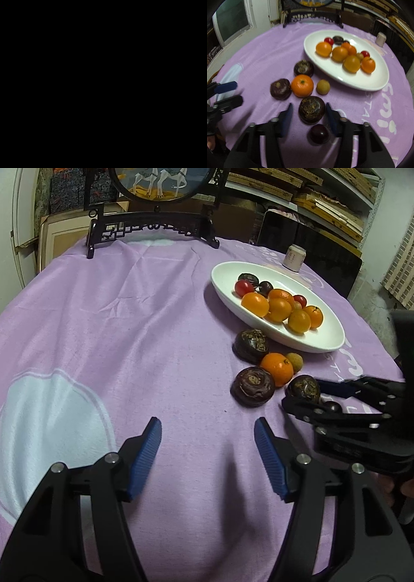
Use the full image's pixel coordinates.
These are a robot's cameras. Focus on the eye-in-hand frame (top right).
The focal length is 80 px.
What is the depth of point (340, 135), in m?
0.063
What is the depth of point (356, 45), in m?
0.230
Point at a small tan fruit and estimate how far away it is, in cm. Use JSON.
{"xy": [323, 86], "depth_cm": 12.9}
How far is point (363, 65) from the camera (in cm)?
15.6
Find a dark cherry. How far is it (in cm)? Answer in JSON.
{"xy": [319, 133], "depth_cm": 8.7}
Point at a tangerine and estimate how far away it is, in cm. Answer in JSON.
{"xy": [302, 85], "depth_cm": 12.0}
